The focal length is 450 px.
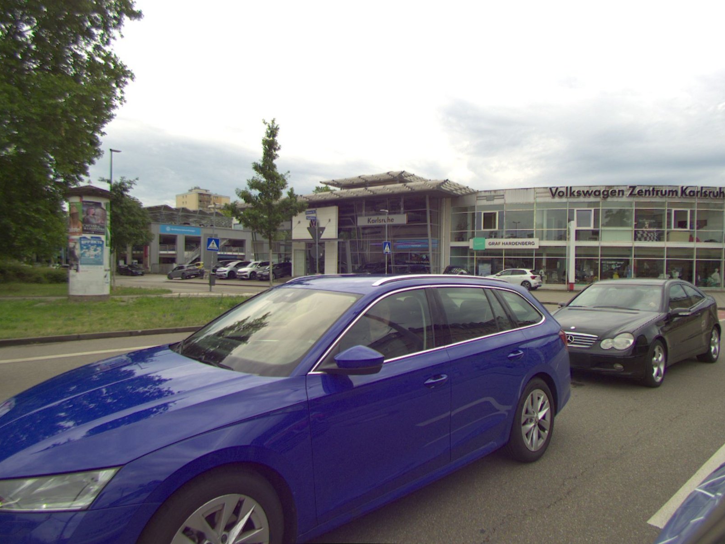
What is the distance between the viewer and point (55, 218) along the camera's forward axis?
23.9 metres

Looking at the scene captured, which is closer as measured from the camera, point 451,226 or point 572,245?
point 572,245

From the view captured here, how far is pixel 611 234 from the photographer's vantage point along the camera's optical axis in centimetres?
3261

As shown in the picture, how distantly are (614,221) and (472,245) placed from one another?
10.9 meters

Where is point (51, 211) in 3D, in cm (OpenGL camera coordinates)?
(-1712, 321, -2419)

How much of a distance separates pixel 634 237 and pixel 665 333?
30284 mm

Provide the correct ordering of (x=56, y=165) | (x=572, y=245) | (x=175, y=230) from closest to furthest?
(x=56, y=165), (x=572, y=245), (x=175, y=230)

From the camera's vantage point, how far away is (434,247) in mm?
37740

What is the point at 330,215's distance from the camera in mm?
39513

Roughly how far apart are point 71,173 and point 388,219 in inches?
861

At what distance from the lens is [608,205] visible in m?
33.7

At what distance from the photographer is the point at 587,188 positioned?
32.7m

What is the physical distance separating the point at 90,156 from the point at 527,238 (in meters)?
29.3

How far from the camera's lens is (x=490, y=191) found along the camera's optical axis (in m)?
35.1

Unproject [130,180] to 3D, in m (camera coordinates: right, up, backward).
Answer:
(-12.41, 4.70, -23.64)

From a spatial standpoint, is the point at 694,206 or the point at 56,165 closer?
the point at 56,165

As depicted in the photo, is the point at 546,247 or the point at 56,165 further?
the point at 546,247

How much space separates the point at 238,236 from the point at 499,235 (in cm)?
5210

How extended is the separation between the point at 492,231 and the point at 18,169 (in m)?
34.2

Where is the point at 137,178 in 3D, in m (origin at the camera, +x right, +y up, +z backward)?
(-12.03, 4.81, -23.65)

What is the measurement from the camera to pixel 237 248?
7793cm

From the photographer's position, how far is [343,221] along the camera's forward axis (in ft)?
139

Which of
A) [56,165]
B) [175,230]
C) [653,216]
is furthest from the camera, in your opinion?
[175,230]
